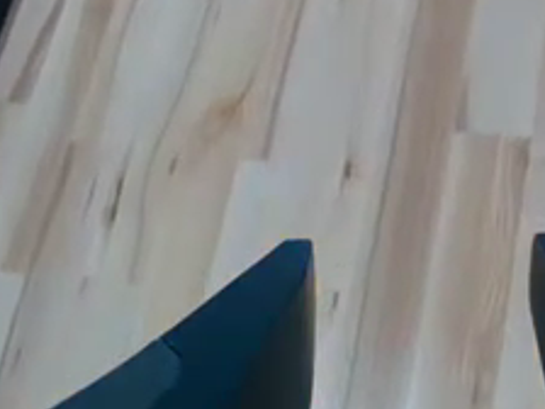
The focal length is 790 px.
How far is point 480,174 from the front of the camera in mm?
426

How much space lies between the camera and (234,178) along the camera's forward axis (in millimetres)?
489

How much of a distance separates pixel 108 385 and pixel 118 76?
1.640 feet

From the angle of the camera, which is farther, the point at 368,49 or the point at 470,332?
the point at 368,49

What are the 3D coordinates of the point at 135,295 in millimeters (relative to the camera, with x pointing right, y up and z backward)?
(-82, -54, -494)

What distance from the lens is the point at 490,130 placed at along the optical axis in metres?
0.430

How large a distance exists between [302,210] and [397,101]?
3.35 inches

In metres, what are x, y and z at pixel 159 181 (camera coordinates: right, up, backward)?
(-0.070, 0.016, -0.510)

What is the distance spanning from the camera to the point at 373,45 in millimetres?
475

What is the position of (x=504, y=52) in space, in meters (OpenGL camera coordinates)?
(0.134, 0.088, -0.439)

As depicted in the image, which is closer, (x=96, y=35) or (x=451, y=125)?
(x=451, y=125)

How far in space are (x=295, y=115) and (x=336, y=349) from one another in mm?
143

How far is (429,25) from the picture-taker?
46.3cm

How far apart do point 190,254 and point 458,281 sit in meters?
0.163

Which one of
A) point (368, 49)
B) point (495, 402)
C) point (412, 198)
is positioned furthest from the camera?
point (368, 49)

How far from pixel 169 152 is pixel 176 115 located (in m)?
0.025

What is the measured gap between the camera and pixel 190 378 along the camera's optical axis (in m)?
0.068

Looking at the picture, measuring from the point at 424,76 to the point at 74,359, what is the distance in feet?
0.888

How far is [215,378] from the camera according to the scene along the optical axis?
0.224ft

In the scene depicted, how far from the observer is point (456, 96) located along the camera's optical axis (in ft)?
1.455

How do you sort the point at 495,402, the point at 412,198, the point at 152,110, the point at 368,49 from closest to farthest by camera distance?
the point at 495,402 → the point at 412,198 → the point at 368,49 → the point at 152,110

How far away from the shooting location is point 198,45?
52.9cm

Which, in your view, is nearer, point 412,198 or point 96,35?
point 412,198
